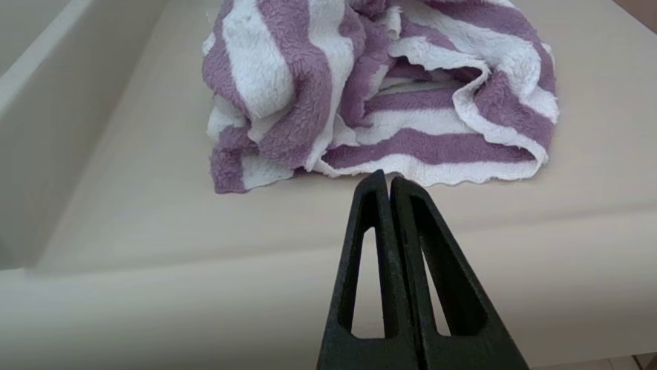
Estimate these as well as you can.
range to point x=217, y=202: 24 centimetres
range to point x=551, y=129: 25 centimetres
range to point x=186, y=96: 33 centimetres
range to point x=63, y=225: 25 centimetres
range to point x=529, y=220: 21 centimetres
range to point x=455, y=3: 28 centimetres
